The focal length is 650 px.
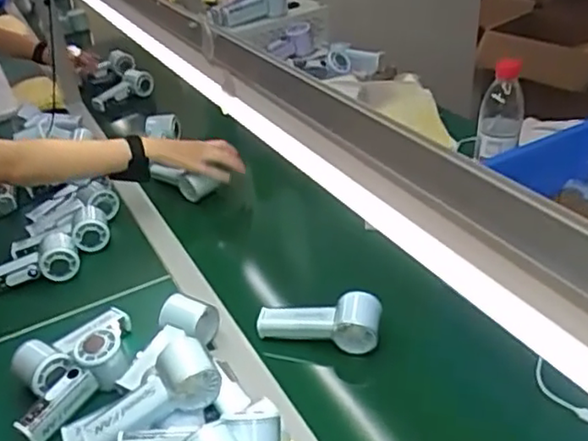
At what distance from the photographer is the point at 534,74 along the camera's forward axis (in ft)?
9.081

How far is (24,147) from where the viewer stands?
0.957m

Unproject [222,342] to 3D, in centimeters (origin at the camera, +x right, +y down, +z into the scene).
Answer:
(-9.1, 15.7, 82.8)

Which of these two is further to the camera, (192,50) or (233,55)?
(192,50)

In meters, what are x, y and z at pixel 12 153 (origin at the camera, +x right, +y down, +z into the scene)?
(-0.419, -0.100, 0.950)

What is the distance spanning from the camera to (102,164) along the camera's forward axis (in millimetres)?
1036

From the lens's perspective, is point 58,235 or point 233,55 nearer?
point 233,55

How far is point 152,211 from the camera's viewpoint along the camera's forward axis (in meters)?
1.124

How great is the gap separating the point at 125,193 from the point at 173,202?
0.084 metres

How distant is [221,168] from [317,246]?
62.1cm

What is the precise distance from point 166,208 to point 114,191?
0.352ft

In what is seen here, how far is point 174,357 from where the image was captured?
2.152 ft

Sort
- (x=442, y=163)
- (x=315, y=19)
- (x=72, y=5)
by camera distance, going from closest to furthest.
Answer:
(x=442, y=163) → (x=315, y=19) → (x=72, y=5)

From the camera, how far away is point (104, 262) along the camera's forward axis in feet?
3.227

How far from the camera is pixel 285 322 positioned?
816mm

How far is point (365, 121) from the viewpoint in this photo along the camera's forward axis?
1.135 ft

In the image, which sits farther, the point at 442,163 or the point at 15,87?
the point at 15,87

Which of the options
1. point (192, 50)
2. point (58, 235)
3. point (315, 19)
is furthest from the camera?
point (315, 19)

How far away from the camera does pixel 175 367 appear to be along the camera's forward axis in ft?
2.132

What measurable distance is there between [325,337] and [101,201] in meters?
0.477

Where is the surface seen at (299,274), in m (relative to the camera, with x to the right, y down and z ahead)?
(0.016, 0.147, 1.762)

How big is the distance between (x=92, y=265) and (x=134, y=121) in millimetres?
517

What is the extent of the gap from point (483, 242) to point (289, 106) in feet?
0.590
